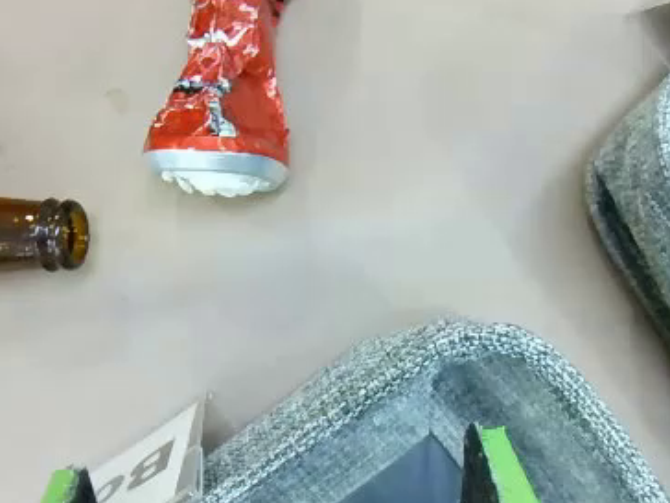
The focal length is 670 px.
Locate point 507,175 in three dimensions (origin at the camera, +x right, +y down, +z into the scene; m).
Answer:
(0.068, -0.030, 0.255)

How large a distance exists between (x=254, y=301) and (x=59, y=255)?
2.95 inches

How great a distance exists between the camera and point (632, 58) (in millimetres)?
261

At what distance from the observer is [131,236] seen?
256 millimetres

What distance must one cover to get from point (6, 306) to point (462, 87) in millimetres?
208

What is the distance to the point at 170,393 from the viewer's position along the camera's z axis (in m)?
0.246

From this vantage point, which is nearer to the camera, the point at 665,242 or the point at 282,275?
the point at 665,242

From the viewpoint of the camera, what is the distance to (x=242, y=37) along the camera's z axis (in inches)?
8.72

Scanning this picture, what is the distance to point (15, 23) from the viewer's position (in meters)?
0.273

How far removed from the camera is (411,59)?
26.3cm

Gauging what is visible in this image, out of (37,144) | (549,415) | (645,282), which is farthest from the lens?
(37,144)

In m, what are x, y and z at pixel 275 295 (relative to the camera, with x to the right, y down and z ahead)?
(-0.022, 0.017, 0.250)

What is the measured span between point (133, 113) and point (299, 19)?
79 millimetres

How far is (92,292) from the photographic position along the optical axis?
253 millimetres

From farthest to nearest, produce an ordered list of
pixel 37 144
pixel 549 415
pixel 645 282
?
1. pixel 37 144
2. pixel 645 282
3. pixel 549 415

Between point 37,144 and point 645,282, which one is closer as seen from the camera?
point 645,282

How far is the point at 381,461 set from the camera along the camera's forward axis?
236 mm

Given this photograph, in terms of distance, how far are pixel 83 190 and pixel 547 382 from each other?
19.2 cm

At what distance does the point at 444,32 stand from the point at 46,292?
0.195 metres

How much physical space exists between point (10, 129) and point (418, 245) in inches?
7.11

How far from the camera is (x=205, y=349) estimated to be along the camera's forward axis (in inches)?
9.77

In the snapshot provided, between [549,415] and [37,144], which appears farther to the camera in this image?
[37,144]

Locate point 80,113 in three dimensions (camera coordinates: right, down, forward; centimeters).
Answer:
(-10.7, -6.0, 26.4)
